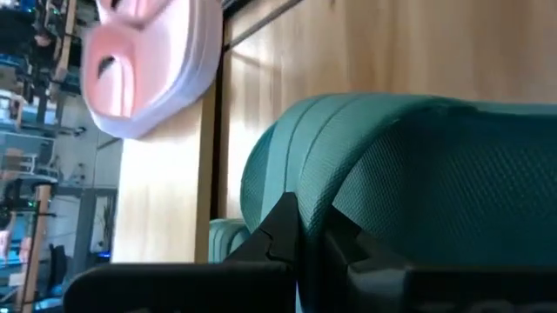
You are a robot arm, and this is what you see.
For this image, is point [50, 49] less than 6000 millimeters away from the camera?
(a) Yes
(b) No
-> a
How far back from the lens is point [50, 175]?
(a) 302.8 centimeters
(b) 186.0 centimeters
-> a
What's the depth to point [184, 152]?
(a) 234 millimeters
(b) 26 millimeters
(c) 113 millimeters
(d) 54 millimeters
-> a
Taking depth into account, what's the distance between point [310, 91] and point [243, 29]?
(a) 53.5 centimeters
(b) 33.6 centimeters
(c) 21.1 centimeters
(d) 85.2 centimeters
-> c
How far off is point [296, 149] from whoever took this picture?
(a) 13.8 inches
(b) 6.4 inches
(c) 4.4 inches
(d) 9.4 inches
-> c
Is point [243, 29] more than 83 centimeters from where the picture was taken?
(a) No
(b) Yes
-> a
